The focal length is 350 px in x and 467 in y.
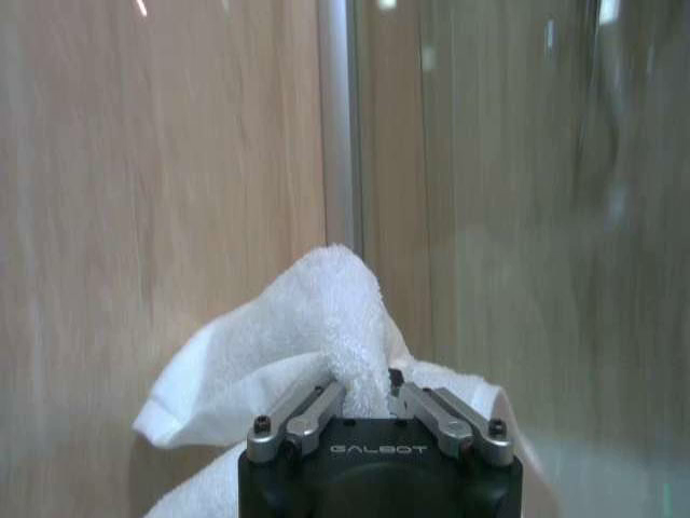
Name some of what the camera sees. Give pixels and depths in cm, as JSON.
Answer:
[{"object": "towel", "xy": [291, 356], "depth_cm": 19.7}]

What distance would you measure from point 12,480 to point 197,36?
0.835 ft

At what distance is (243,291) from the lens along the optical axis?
32.7 cm

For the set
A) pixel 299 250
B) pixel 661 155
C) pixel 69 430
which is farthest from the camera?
pixel 661 155

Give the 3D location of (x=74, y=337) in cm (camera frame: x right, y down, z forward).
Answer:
(-16.8, 3.5, 21.1)

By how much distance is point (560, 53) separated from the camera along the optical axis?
3.413 feet

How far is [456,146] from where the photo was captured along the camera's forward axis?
1110mm

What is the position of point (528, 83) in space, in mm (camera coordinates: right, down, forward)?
(551, -410, 1071)

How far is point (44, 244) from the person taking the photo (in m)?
0.198

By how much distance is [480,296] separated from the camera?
1.169m

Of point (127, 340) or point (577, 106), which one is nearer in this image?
point (127, 340)

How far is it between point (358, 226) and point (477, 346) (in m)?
0.863

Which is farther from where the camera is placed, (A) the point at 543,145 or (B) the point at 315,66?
(A) the point at 543,145

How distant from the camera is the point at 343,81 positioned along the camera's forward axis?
0.446 m

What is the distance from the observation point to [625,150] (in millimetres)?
982

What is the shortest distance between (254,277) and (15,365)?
0.179m

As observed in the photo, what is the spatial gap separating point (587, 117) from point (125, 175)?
1186mm

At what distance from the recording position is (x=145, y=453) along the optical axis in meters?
0.247
